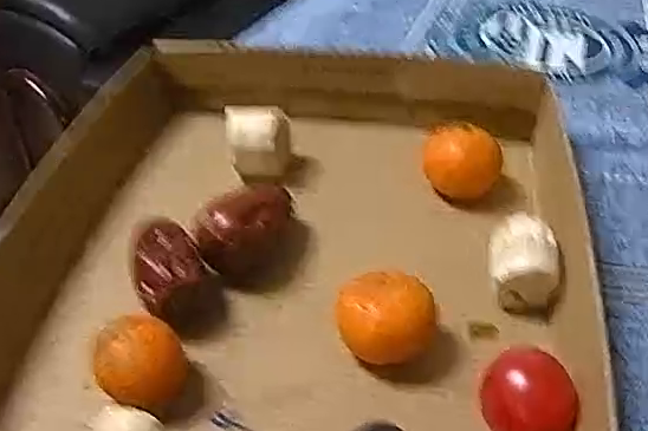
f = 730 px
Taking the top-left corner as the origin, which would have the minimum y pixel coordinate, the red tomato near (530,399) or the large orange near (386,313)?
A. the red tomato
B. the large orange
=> B
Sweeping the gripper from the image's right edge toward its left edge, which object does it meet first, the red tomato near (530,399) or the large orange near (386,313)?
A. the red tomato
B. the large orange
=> A
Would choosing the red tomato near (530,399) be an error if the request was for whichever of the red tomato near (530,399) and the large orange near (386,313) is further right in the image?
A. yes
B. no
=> B
